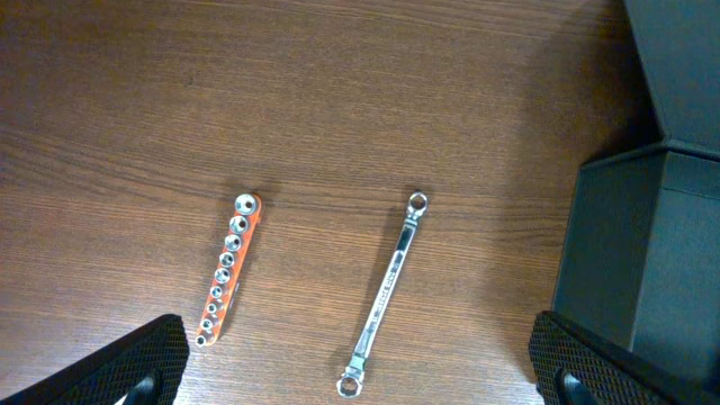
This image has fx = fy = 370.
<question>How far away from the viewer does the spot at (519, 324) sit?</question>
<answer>28.6 cm.</answer>
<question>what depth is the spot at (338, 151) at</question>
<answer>29.5 cm.</answer>
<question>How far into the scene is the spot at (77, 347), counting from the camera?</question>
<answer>28.8 cm.</answer>
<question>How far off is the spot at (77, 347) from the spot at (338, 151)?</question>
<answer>26.0 cm.</answer>
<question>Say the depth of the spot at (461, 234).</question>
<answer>29.1 cm.</answer>
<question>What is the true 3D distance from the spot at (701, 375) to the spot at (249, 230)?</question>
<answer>36.7 cm.</answer>
